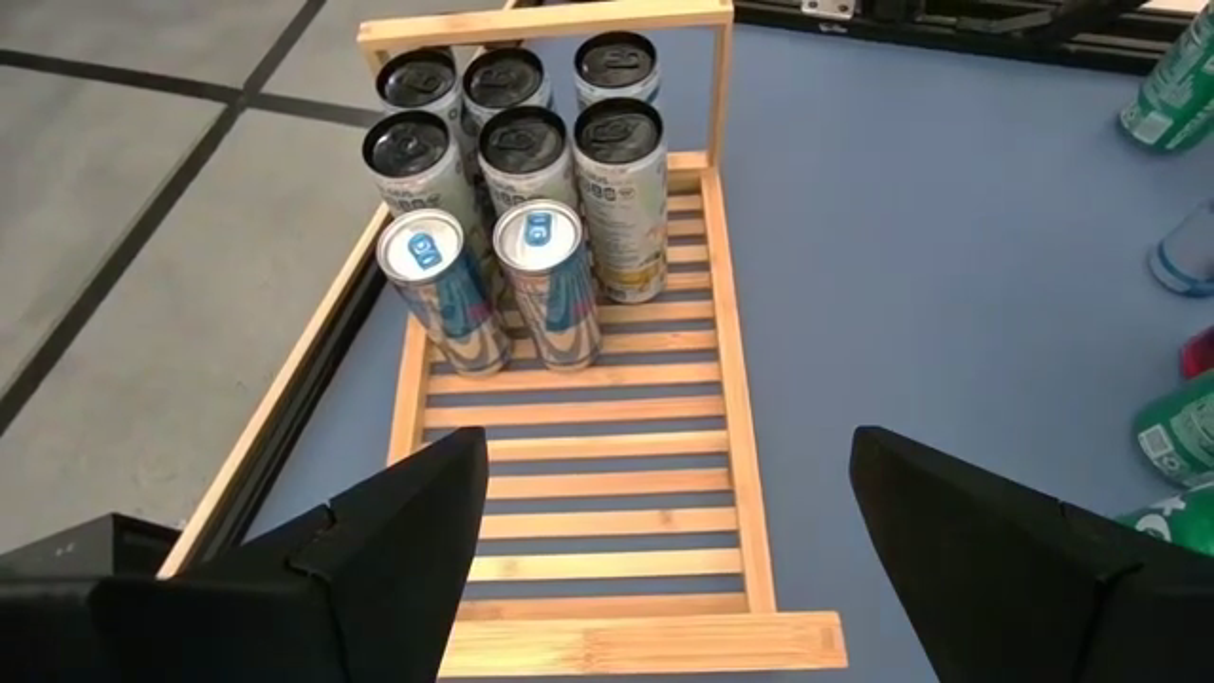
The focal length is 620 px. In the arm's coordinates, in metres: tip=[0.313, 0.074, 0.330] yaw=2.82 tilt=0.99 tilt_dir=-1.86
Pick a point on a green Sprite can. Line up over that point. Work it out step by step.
Green Sprite can: pixel (1173, 424)
Spot straight below the gripper: (664, 633)
Offset right in the image ≈ 0.322 m
Offset up in the image ≈ 0.134 m
Image right, in the arm's axes = (cos(yaw), sin(yaw)) = (cos(2.82), sin(2.82)) = (-0.949, 0.316)
Image up, in the arm's axes = (-sin(yaw), cos(yaw)) = (-0.316, -0.949)
Move = offset right · image right + offset up · image up = 0.322 · (-0.949, 0.316) + 0.134 · (-0.316, -0.949) = (-0.348, -0.025) m
Target = tip + move = (0.313, 0.074) + (-0.348, -0.025) = (-0.035, 0.049) m
Distance to move = √((-0.348)² + (-0.025)²) = 0.349 m
Lined up before the move (within 0.02 m)? 0.349 ≥ 0.02, so no
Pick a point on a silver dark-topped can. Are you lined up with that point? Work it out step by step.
Silver dark-topped can: pixel (524, 141)
Spot straight below the gripper: (664, 633)
Offset right in the image ≈ -0.070 m
Offset up in the image ≈ 0.270 m
Image right, in the arm's axes = (cos(yaw), sin(yaw)) = (cos(2.82), sin(2.82)) = (-0.949, 0.316)
Image up, in the arm's axes = (-sin(yaw), cos(yaw)) = (-0.316, -0.949)
Move = offset right · image right + offset up · image up = -0.070 · (-0.949, 0.316) + 0.270 · (-0.316, -0.949) = (-0.019, -0.278) m
Target = tip + move = (0.313, 0.074) + (-0.019, -0.278) = (0.294, -0.204) m
Distance to move = √((-0.019)² + (-0.278)²) = 0.279 m
Lined up (within 0.02 m)? 0.279 ≥ 0.02, so no
